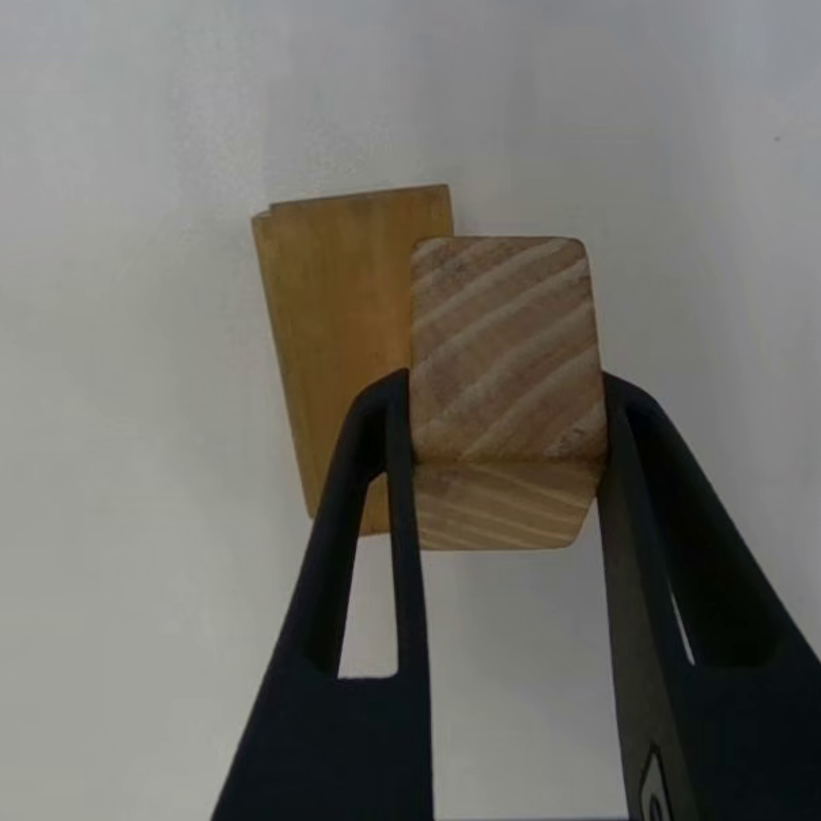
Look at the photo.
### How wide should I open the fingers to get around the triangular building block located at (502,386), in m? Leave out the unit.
0.025

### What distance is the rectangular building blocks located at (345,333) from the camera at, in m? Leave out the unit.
0.157

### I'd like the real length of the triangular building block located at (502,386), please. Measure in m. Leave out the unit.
0.046

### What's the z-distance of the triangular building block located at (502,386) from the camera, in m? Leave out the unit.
0.113

